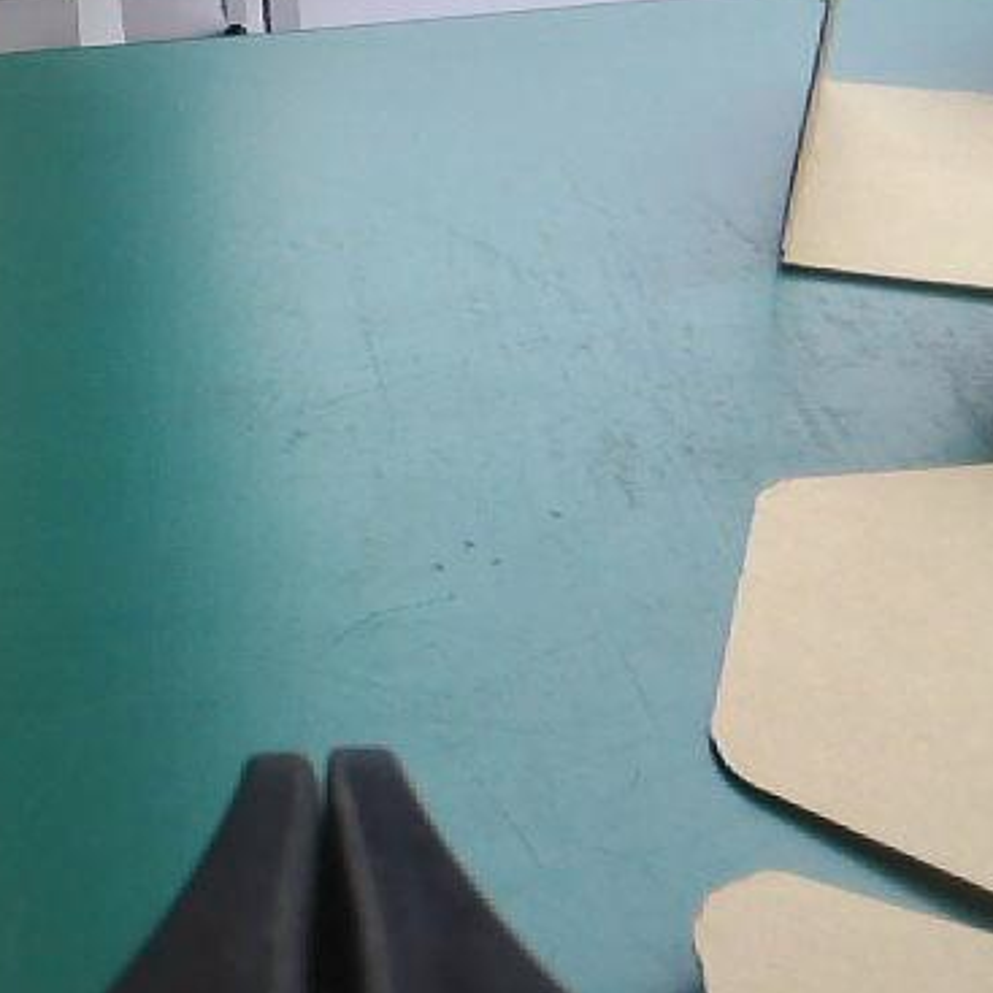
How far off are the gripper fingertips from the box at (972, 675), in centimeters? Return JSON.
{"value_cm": 28.4}
